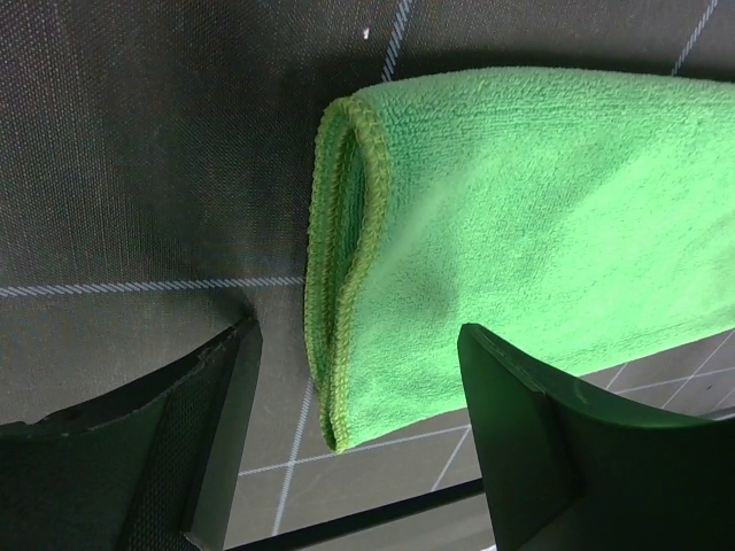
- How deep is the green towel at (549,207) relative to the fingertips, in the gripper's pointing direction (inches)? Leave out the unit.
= 1.0
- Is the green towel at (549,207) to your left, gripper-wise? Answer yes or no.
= no
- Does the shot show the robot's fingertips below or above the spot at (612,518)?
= above
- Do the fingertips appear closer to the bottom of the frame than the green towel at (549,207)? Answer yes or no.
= yes
